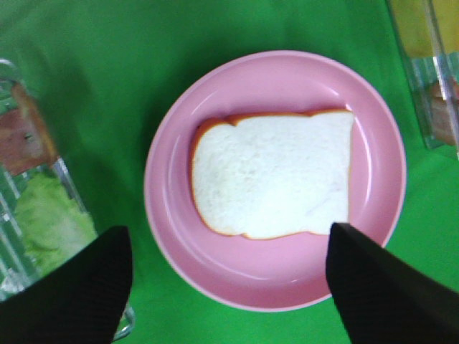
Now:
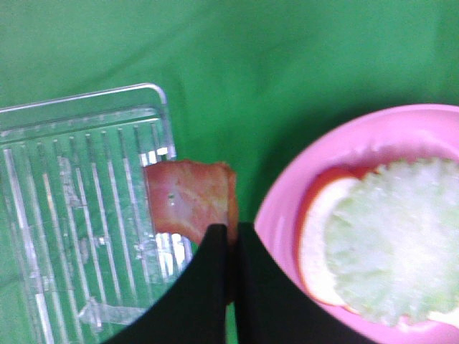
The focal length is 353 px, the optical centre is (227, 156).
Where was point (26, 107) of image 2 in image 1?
out of view
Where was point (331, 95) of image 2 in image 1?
[197, 53]
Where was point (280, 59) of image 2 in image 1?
[145, 24]
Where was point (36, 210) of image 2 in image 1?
out of view
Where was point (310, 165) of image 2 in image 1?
[186, 118]
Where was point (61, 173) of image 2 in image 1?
out of view
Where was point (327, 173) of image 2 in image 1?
[203, 123]
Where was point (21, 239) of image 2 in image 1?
out of view
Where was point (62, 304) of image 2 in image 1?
out of view
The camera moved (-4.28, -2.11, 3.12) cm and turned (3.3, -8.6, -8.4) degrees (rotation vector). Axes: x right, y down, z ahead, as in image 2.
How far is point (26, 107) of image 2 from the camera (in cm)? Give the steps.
Match in image 1: out of view, so can't triangulate
Estimated depth ≈ 23.9 cm
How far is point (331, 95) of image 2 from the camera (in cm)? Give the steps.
Match in image 1: (197, 53)
Lens distortion: small
With the camera's turn undone = (197, 53) rotated by (-3.3, 8.6, 8.4) degrees = (264, 75)
Shift in x = 264 − 331 = -67 px
Pixels from centre = 264 − 227 = 37 px
Depth = (focal length × move right − pixels from centre × move ahead) / shift = (353 × (-4.28) − 37 × 3.12) / (-67) = (-1510.84 − 115.44) / (-67) = -1626.28 / (-67) = 24.3 cm
